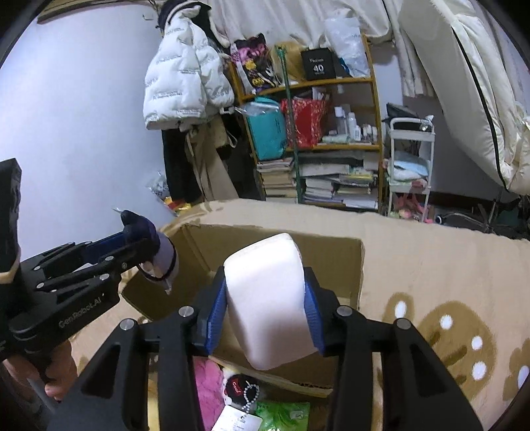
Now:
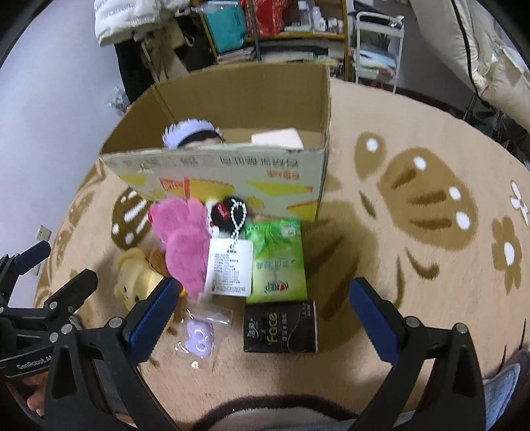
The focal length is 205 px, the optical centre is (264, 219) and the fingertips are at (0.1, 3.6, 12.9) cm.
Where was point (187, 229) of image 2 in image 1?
[201, 394]
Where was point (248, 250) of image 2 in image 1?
[256, 423]
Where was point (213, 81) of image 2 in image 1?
[244, 238]
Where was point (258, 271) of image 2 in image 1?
out of view
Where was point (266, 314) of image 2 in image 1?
out of view
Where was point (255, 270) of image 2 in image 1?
out of view
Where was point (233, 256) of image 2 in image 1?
[241, 424]
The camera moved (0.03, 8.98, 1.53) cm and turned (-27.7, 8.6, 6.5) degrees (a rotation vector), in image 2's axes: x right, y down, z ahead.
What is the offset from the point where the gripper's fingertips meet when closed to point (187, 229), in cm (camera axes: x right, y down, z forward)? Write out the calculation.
Same point in image 1: (201, 394)
Lens distortion: too large to triangulate
Depth by eye: about 18.8 cm
Right of the camera: about -7.4 cm
Down from the camera: about 0.9 cm
From the fingertips = (right, down, depth) - fingertips = (-7.4, 0.9, 18.8) - (0.1, 3.6, 12.9) = (-7.5, -2.7, 5.9) cm
Would closing now pinch that exact spot? no
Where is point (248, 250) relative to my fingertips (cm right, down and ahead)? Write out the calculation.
Same point in image 1: (256, 423)
Lens distortion: too large to triangulate
Depth by eye: about 18.1 cm
Right of the camera = (x - centre x) * depth / focal length = (248 - 264) * 18.1 / 205 = -1.4 cm
Down from the camera = (y - centre y) * depth / focal length = (250 - 219) * 18.1 / 205 = 2.7 cm
From the fingertips = (right, down, depth) - fingertips = (-1.4, 2.7, 18.1) - (0.1, 3.6, 12.9) = (-1.5, -0.9, 5.2) cm
Would closing now pinch that exact spot? no
